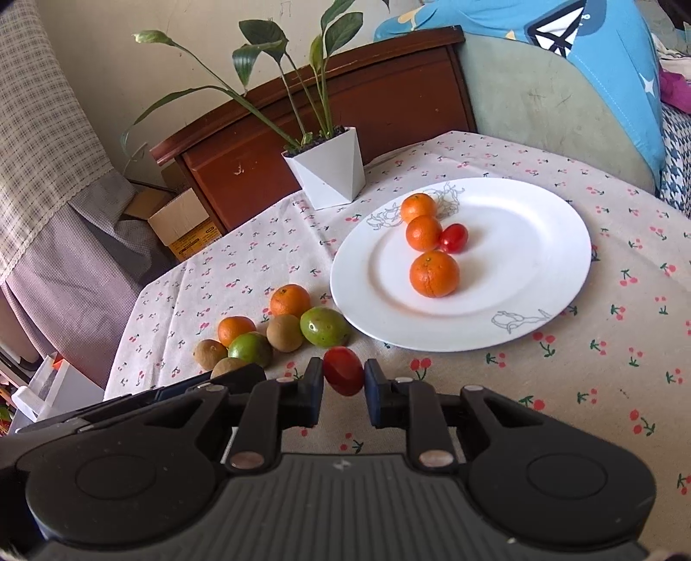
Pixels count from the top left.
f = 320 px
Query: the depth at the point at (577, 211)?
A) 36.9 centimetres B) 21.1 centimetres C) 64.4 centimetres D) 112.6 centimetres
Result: B
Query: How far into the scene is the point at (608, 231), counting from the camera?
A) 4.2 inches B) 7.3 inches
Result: B
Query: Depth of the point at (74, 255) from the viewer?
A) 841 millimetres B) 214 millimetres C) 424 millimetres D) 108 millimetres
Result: C
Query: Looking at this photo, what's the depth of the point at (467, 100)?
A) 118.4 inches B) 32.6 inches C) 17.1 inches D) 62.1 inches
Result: C
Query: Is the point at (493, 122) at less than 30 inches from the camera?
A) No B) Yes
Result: B
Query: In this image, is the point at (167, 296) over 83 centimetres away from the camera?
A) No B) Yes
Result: A
